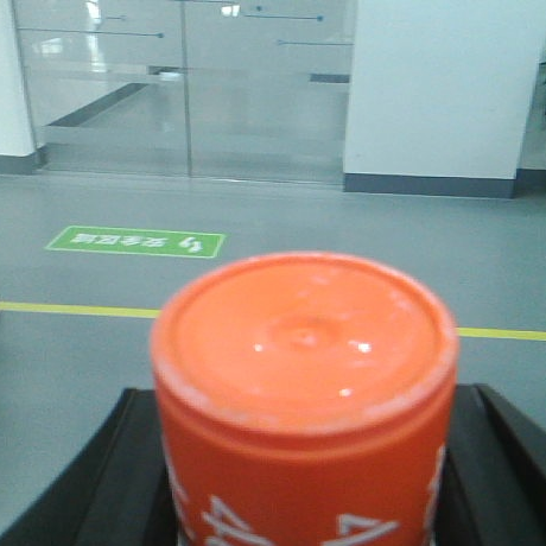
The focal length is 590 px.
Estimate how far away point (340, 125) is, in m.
3.347
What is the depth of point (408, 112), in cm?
324.1
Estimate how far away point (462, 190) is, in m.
3.403
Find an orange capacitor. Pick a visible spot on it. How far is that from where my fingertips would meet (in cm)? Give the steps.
Where the fingertips would meet: at (299, 411), depth ≈ 12.0 cm
Orange capacitor: at (304, 344), depth ≈ 8.6 cm
Forward = object depth - fingertip depth = 8.6 - 12.0 = -3.4 cm
Right of the fingertips ≈ 0.1 cm
Down from the fingertips ≈ -1.8 cm
Total distance = √(forward² + right² + down²) = √((-3.4)² + 0.1² + (-1.8)²) = 3.8 cm
